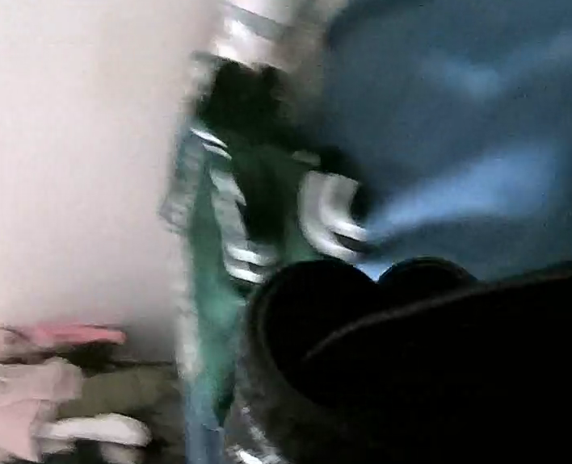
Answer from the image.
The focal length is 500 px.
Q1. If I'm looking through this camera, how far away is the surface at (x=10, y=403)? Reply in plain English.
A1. In this image, the depth of the surface at (x=10, y=403) is roughly 5.8 ft.

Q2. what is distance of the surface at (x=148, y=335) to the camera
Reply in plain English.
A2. Along the camera's viewing axis, the surface at (x=148, y=335) is 6.3 ft out.

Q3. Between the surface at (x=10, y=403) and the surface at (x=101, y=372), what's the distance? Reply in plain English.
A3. From the surface at (x=10, y=403) to the surface at (x=101, y=372) it is 1.4 ft.

